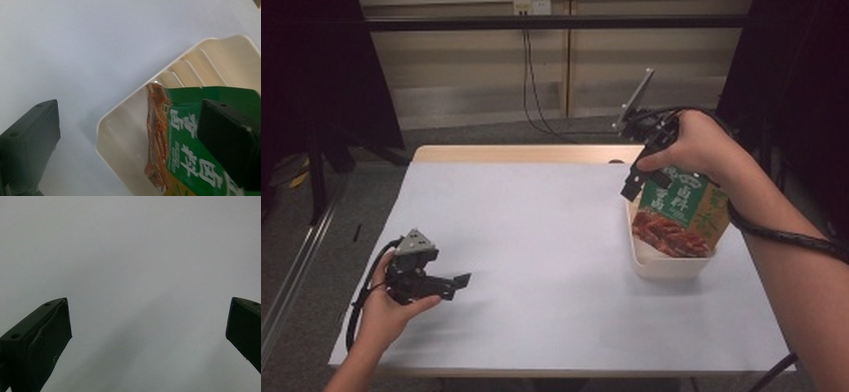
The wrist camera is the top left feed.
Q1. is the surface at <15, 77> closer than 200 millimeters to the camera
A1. no

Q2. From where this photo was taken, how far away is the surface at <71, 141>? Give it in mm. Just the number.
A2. 309

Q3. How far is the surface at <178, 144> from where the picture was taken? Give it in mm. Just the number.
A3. 201

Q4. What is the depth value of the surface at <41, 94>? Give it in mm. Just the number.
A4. 295

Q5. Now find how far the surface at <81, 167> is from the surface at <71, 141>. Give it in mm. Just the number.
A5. 52

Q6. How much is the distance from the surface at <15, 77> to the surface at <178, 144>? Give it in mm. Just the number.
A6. 280

